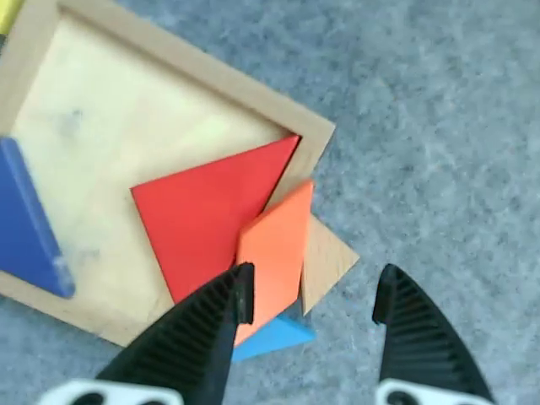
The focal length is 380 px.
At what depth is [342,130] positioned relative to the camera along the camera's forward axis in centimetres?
15.6

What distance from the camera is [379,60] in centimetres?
15.3

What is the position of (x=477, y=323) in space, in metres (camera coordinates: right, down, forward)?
(0.088, 0.054, 0.171)

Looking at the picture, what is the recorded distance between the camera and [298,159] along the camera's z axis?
14.8 cm

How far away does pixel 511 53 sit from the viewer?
156 millimetres

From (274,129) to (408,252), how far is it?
78 mm

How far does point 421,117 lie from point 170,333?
12.7 centimetres

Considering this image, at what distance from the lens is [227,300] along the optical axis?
10.3cm

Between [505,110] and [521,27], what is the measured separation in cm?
3.4

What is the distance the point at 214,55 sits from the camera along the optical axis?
0.150 m

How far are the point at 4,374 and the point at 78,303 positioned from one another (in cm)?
5.1

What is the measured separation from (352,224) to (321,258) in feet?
0.068

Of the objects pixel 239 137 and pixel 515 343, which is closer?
pixel 239 137

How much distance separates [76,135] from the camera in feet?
0.487

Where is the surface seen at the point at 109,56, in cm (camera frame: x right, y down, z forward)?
(-6.5, -5.6, 14.5)

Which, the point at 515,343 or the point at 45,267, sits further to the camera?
the point at 515,343

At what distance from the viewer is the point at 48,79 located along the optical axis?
0.145m

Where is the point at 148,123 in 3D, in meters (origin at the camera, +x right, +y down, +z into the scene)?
(-0.052, -0.031, 0.149)

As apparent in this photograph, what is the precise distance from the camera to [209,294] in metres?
0.103

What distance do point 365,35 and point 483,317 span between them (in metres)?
0.132
